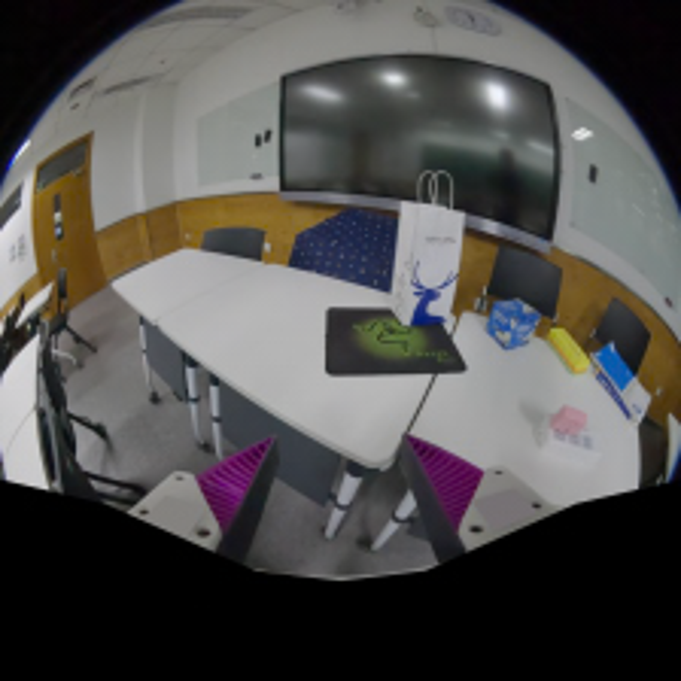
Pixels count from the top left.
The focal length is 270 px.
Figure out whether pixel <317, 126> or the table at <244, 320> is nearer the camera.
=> Closer: the table at <244, 320>
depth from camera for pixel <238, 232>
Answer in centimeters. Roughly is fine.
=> Approximately 110 centimeters.
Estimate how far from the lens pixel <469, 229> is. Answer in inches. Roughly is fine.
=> Maybe 54 inches.
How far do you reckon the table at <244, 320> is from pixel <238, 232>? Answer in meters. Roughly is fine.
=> Approximately 0.67 meters.
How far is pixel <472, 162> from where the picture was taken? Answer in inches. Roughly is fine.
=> Somewhere near 42 inches.
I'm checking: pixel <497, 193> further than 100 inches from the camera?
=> no
